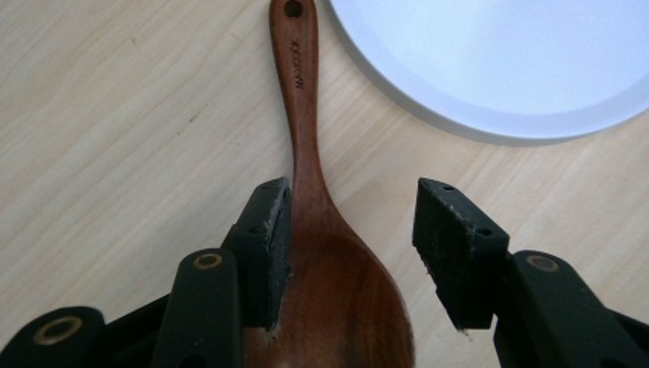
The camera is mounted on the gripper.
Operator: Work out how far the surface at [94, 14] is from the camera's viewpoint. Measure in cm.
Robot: It's about 17.4 centimeters away.
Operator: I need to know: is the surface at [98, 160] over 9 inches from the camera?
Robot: No
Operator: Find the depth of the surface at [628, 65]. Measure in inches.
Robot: 6.5 inches or so.
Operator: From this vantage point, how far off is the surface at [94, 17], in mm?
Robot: Looks like 174 millimeters.
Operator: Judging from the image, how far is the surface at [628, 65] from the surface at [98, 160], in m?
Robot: They're about 0.269 meters apart.
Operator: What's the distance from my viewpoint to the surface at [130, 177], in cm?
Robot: It's roughly 16.6 centimeters from the lens.
